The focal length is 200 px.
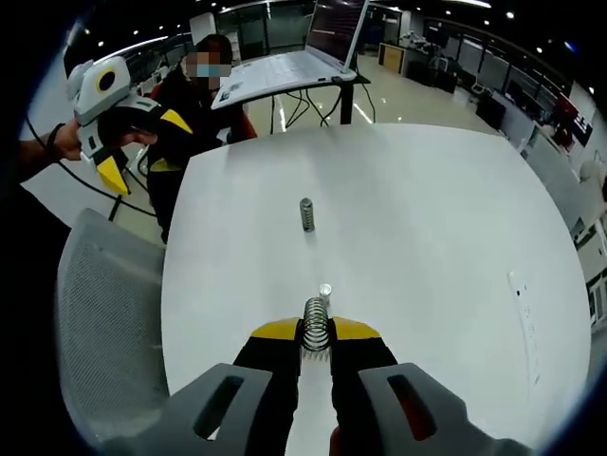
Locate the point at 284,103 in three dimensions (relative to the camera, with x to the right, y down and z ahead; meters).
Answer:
(-0.370, -1.726, 2.264)

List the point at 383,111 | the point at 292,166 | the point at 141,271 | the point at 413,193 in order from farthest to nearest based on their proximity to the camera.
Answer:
the point at 383,111 → the point at 292,166 → the point at 413,193 → the point at 141,271

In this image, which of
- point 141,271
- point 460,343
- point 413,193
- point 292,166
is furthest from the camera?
point 292,166

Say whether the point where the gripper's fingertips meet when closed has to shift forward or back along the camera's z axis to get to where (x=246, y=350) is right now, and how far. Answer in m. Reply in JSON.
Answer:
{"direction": "back", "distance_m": 0.053}

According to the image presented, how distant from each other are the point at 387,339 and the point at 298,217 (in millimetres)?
207

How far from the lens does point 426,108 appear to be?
222.6cm

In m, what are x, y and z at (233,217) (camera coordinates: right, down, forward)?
(-0.123, -0.024, 0.300)

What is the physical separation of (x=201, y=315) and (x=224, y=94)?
0.376 m

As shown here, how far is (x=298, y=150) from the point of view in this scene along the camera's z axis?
1.248 ft

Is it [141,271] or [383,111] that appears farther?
[383,111]

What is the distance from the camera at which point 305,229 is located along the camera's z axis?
27.7 centimetres

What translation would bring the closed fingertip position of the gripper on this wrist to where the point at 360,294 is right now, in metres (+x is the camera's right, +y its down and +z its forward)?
(0.056, 0.014, 0.106)

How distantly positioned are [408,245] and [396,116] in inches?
96.48

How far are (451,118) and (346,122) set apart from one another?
115.92 inches

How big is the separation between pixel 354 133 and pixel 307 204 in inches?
11.14

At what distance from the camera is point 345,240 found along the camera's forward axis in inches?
10.67

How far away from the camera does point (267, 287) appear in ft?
0.789

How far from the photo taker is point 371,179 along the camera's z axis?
1.091ft

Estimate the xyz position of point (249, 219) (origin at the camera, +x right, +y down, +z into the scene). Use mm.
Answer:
(-94, -19, 295)

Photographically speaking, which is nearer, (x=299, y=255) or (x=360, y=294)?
(x=360, y=294)

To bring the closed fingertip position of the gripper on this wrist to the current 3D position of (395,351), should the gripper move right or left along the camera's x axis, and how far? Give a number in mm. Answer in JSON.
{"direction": "right", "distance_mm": 95}

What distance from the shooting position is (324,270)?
25.0 cm

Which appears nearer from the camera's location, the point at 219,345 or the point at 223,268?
the point at 219,345

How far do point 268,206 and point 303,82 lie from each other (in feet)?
0.735

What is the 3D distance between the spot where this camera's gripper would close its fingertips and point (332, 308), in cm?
10.5

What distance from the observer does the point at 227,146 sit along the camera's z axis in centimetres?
40.8

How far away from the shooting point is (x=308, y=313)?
0.405ft
